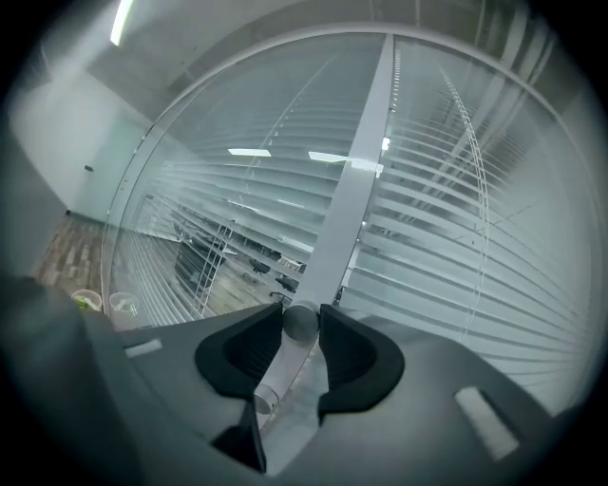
Input: I want to know how far the surface at (258, 146) is from the camera. I need it in centimetres. Digits only.
Output: 21.7
Input: From this vantage point, how far off is the surface at (172, 204) (centimetres)? Digits only.
Output: 27.4
Input: Distance of the surface at (281, 108) relative to the surface at (429, 257) (centimetres)? Digits only.
Output: 34.4
Input: camera to the surface at (172, 272) distance pls
I need it in centimetres. Digits only.
Output: 22.5
